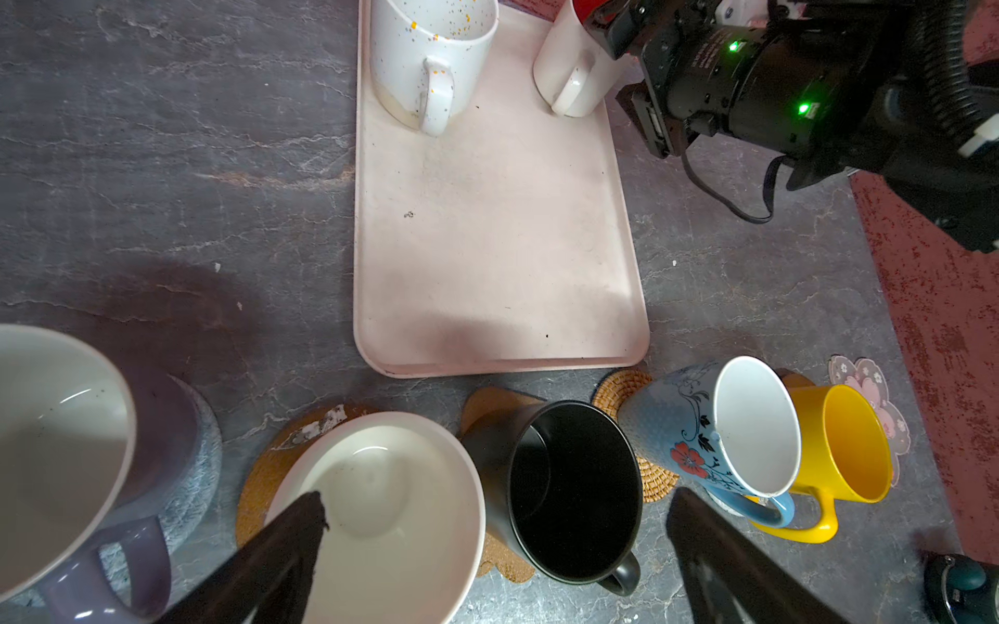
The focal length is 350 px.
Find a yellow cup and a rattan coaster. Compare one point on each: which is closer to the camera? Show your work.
Yellow cup: pixel (858, 464), depth: about 28.8 cm
Rattan coaster: pixel (629, 380), depth: about 33.1 cm
Depths: 28.8 < 33.1
Closer: yellow cup
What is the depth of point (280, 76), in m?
0.290
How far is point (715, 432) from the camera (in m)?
0.215
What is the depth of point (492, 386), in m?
0.285
